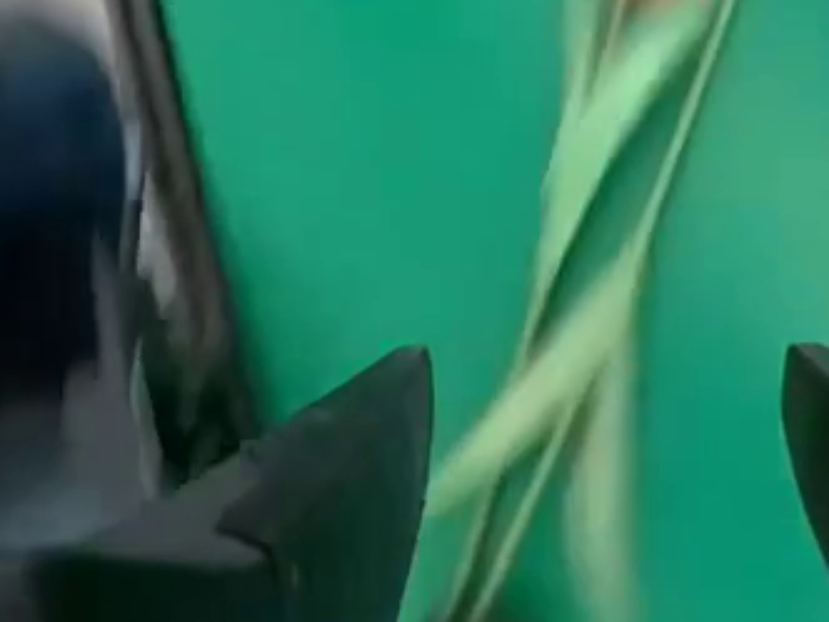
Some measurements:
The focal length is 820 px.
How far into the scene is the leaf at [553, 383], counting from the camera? approximately 25.0 centimetres
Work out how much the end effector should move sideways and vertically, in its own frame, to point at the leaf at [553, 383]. left by 0.6 centimetres, down by 7.3 centimetres
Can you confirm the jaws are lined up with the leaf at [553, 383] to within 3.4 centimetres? no
